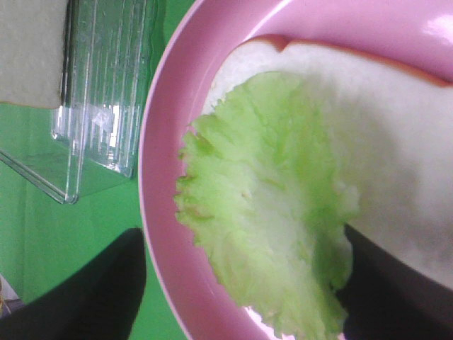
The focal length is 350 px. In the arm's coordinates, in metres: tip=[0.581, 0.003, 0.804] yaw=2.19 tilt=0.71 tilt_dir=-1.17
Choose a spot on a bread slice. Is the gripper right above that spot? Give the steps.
Bread slice: pixel (32, 25)
Spot straight below the gripper: (279, 218)
Error right in the image ≈ -0.216 m
Error up in the image ≈ 0.092 m
Image right, in the arm's axes = (cos(yaw), sin(yaw)) = (cos(2.19), sin(2.19)) = (-0.580, 0.814)
Image up, in the arm's axes = (-sin(yaw), cos(yaw)) = (-0.814, -0.580)
Move = error right × image right + error up × image up = -0.216 × (-0.580, 0.814) + 0.092 × (-0.814, -0.580) = (0.050, -0.229) m
Goal = tip + move = (0.581, 0.003) + (0.050, -0.229) = (0.631, -0.226) m
Length of the move = √(0.050² + (-0.229)²) = 0.234 m
Lined up (within 0.02 m)? 0.234 ≥ 0.02, so no
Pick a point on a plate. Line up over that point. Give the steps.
Plate: pixel (409, 32)
Spot straight below the gripper: (279, 218)
Error right in the image ≈ 0.034 m
Error up in the image ≈ 0.074 m
Image right, in the arm's axes = (cos(yaw), sin(yaw)) = (cos(2.19), sin(2.19)) = (-0.580, 0.814)
Image up, in the arm's axes = (-sin(yaw), cos(yaw)) = (-0.814, -0.580)
Move = error right × image right + error up × image up = 0.034 × (-0.580, 0.814) + 0.074 × (-0.814, -0.580) = (-0.080, -0.015) m
Goal = tip + move = (0.581, 0.003) + (-0.080, -0.015) = (0.501, -0.012) m
Length of the move = √((-0.080)² + (-0.015)²) = 0.081 m
Lined up before moving (within 0.02 m)? 0.081 ≥ 0.02, so no
